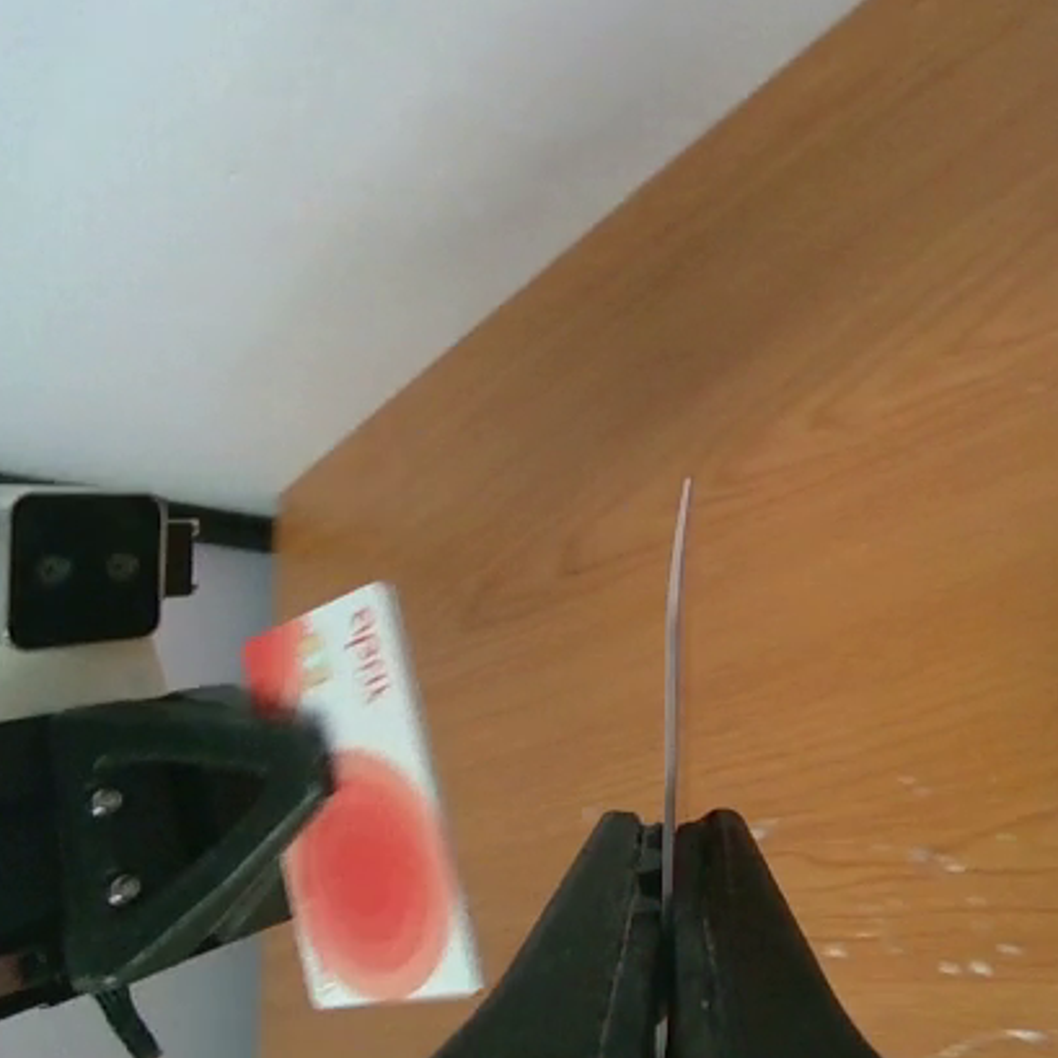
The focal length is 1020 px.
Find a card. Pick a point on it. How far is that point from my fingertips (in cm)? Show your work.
Where the fingertips would meet: pixel (679, 852), depth ≈ 9.6 cm
Card: pixel (373, 888), depth ≈ 21.1 cm
Ahead = object depth - fingertip depth = 21.1 - 9.6 = 11.5 cm
Right of the fingertips ≈ -6.2 cm
Down from the fingertips ≈ 4.7 cm
Distance = √(ahead² + right² + down²) = √(11.5² + (-6.2)² + 4.7²) = 13.9 cm
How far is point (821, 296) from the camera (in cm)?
46.6
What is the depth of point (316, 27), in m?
0.474
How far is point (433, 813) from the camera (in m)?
0.204
